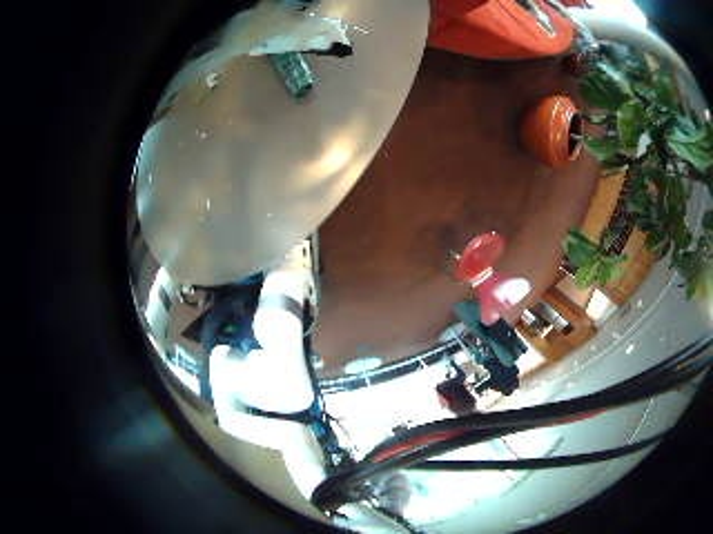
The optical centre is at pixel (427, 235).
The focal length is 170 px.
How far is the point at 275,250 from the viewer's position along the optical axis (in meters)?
0.25

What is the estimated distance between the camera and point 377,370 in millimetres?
2327

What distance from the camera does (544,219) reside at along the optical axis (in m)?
2.46

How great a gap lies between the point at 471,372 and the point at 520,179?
356.6 cm

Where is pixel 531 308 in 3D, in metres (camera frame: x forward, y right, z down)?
(5.945, 4.361, 3.064)

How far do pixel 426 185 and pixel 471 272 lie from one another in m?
0.74

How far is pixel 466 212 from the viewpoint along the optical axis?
4.961 feet

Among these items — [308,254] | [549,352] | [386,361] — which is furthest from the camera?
[549,352]

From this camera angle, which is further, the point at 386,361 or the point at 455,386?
the point at 386,361

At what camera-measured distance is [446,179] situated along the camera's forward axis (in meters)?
1.24

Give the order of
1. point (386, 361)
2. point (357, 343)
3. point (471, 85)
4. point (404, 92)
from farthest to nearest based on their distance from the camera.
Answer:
point (386, 361)
point (357, 343)
point (471, 85)
point (404, 92)

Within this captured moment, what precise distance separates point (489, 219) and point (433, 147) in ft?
3.25

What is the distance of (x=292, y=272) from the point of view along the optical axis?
30.4cm

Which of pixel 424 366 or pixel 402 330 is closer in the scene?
pixel 402 330

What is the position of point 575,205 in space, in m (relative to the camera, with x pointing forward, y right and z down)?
(3.119, 3.556, -0.700)

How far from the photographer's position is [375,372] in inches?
90.05

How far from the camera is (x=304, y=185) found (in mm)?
231

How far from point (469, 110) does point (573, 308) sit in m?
8.10

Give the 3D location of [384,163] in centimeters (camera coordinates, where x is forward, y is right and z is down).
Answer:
(98.0, -26.8, -44.8)

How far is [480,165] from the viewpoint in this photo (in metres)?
1.32

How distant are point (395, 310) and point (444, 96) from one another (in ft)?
6.54

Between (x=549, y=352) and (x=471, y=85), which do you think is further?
(x=549, y=352)

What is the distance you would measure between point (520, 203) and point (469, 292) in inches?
55.15
